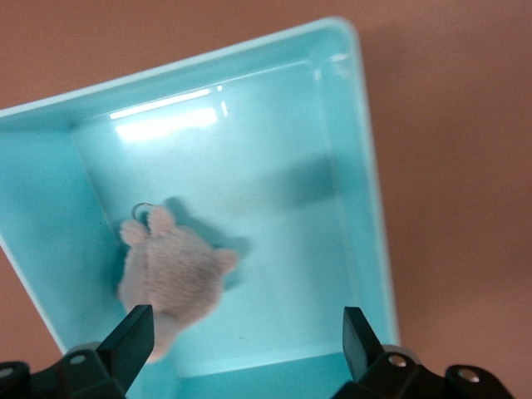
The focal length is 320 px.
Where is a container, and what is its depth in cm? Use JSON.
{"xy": [366, 208], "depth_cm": 21.6}
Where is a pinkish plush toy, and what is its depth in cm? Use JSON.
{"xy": [169, 279], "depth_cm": 25.3}
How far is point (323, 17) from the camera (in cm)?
24.7
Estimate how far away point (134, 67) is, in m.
0.261
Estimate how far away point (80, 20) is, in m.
0.249
